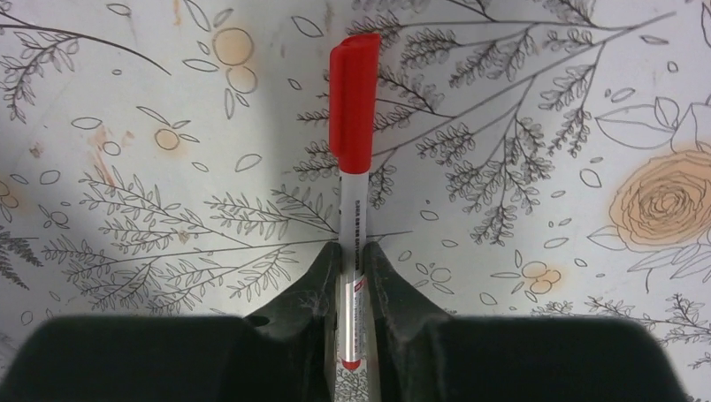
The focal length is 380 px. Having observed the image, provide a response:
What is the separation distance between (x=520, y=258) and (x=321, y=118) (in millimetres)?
94

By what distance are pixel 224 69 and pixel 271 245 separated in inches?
2.71

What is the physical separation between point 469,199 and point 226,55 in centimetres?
9.5

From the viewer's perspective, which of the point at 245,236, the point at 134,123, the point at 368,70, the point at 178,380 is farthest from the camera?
the point at 245,236

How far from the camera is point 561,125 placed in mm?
124

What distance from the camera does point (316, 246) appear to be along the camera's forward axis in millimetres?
153

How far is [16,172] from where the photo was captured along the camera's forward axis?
14.6cm

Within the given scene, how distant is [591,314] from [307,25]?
162 mm

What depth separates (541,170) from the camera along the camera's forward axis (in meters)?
0.131

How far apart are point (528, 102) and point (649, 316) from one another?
113 millimetres

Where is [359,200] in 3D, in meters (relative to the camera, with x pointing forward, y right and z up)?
(0.136, 0.001, 0.000)

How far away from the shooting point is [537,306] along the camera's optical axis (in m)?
0.161

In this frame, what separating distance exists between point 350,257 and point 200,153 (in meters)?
0.068

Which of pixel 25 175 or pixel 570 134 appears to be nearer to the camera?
pixel 570 134

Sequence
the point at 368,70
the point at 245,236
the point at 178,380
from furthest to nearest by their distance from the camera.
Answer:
the point at 245,236 → the point at 368,70 → the point at 178,380

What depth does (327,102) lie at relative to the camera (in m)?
0.125

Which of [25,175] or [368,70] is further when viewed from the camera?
[25,175]

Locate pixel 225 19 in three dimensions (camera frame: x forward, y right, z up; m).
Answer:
(0.115, -0.039, 0.055)

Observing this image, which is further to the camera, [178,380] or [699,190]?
[699,190]

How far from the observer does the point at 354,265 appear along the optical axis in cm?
15.0

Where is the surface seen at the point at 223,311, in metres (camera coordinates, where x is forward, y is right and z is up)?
(0.176, -0.061, -0.051)

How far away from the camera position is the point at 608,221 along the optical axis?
13.9 cm

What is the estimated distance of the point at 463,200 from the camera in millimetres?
139
